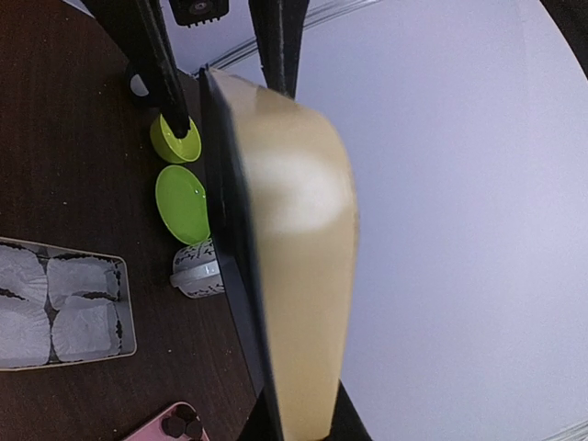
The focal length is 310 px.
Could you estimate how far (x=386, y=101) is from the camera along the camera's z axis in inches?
25.24

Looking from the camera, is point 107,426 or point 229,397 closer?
point 107,426

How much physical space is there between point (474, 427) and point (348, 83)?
2.857ft

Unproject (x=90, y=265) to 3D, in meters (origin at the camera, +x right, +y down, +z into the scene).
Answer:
(-0.233, 0.053, 0.293)

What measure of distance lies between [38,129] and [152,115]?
0.259m

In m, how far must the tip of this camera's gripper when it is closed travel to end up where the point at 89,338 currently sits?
0.320

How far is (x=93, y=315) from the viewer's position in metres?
0.295

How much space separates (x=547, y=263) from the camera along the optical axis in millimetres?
518

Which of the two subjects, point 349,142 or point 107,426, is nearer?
point 107,426

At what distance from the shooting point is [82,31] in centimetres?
37.6

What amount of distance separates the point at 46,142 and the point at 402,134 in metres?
0.642

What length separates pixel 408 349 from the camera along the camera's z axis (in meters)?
0.605

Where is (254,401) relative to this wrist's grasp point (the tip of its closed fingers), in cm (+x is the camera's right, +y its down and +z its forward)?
(-8.9, 30.3, 44.3)

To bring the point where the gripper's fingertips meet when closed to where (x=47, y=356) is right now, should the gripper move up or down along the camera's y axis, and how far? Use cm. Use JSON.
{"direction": "down", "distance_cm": 8.8}

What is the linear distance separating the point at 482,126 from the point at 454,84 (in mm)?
113

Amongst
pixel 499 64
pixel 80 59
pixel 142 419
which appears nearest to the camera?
pixel 142 419

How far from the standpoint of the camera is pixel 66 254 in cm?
28.1

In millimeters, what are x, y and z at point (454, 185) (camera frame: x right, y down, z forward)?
(325, -69, 593)

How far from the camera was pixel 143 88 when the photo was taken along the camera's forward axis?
44.5cm

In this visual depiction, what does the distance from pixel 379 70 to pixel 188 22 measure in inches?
23.06

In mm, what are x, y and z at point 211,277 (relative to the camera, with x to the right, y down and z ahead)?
(-124, 84, 431)

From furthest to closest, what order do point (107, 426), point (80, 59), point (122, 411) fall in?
point (80, 59), point (122, 411), point (107, 426)

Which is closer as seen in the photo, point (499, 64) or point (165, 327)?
point (165, 327)

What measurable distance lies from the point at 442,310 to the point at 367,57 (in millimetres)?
593

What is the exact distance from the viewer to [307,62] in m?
0.700

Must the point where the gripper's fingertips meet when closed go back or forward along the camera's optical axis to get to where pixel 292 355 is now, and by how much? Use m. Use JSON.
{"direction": "back", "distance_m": 0.043}

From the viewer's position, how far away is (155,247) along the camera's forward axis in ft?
1.470
